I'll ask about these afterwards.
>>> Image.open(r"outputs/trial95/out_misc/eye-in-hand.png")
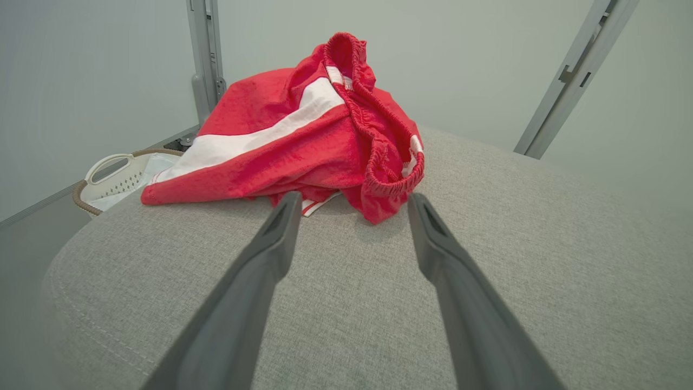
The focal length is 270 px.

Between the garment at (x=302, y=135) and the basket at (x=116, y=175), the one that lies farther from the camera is the basket.
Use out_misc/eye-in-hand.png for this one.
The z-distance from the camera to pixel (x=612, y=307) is 21 cm.
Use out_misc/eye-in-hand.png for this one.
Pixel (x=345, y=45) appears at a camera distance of 26 cm.
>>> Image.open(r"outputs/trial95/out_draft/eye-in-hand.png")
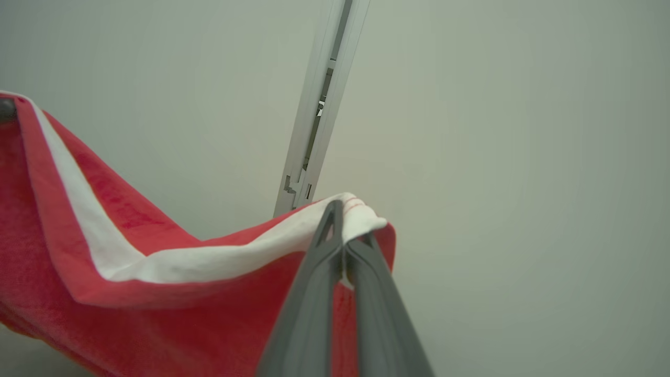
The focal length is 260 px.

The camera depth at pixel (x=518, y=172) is 48 cm.
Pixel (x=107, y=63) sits 61 cm from the camera.
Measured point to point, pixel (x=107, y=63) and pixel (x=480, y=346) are 111 cm apart.
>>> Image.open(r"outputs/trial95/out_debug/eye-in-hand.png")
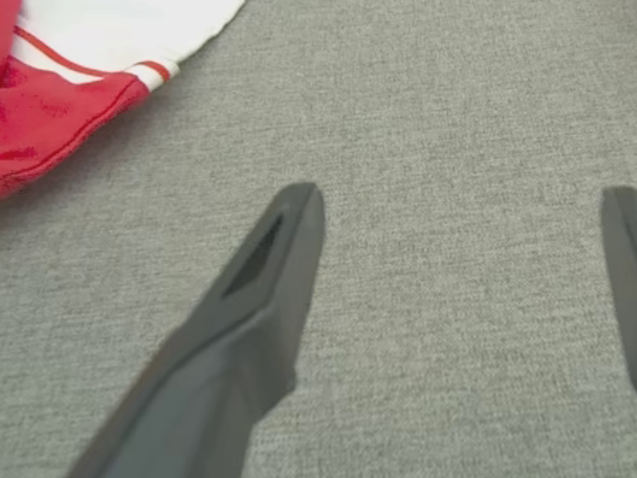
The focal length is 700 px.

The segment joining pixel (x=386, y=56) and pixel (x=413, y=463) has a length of 15 cm.
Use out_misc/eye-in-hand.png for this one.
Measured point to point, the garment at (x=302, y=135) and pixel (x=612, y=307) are 30 cm apart.
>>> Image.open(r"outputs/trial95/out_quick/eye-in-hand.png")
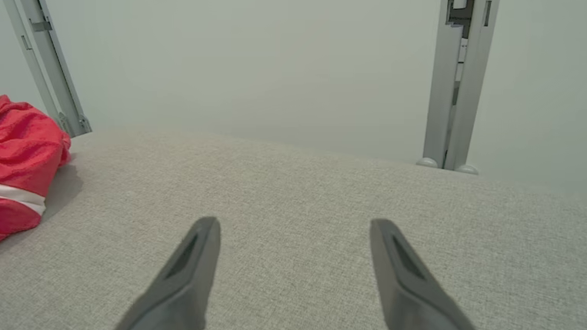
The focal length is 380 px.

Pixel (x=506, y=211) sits 32 cm from the camera.
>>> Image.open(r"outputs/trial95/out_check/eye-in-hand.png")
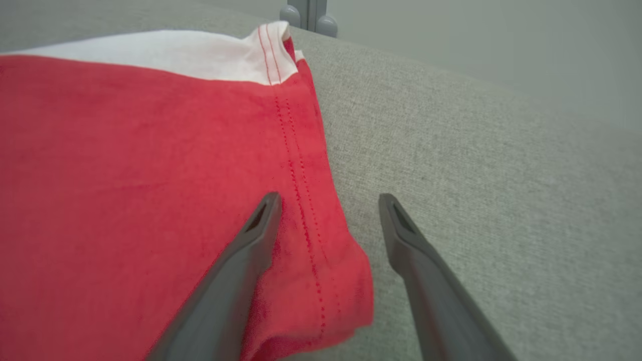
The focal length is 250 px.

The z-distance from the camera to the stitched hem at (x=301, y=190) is 11 cm.
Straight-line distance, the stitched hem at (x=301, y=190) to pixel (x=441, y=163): 8 cm.
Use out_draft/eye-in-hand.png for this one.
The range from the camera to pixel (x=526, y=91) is 45 cm.
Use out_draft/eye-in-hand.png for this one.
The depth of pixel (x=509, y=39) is 44 cm.
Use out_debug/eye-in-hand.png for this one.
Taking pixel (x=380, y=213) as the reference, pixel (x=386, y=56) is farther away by 5 cm.
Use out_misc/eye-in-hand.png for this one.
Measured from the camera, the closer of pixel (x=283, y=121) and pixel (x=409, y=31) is pixel (x=283, y=121).
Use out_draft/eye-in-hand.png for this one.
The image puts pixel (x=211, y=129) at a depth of 59 cm.
